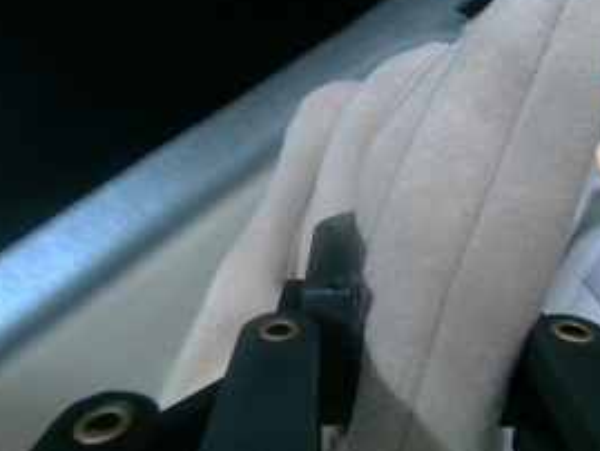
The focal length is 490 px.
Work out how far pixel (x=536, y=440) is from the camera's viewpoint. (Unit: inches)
2.7 in
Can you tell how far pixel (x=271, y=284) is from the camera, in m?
0.162 m
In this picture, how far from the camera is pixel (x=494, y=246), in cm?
7.6 cm
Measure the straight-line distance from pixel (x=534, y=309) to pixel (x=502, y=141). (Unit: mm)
28 mm
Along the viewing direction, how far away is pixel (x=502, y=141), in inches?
3.0 in
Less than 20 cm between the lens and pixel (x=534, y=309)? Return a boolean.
true
